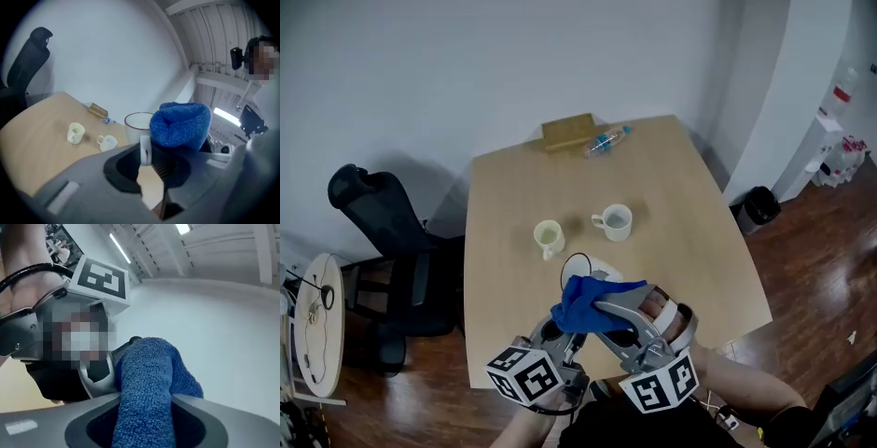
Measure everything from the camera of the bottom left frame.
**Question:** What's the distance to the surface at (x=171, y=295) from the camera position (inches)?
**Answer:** 82.9

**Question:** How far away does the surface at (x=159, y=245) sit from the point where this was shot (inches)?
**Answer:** 94.8

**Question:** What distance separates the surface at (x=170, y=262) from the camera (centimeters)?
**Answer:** 258.6

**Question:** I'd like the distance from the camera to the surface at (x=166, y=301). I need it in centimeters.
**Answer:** 204.6

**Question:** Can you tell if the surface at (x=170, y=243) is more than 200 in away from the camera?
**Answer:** no

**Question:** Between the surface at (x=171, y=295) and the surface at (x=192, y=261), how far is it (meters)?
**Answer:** 0.900

